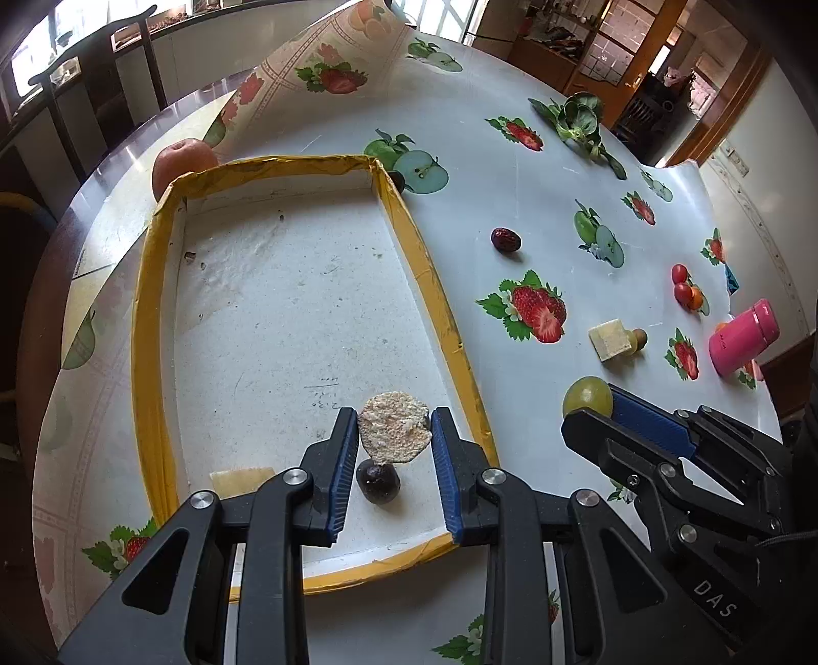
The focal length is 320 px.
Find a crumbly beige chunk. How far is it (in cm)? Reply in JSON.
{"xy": [393, 421], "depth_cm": 11.5}
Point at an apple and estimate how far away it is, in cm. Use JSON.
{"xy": [185, 155], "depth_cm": 19.4}
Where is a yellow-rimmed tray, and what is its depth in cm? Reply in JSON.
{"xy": [291, 298], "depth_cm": 21.9}
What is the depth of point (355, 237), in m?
0.250
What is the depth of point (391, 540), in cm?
16.2
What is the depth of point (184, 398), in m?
0.174
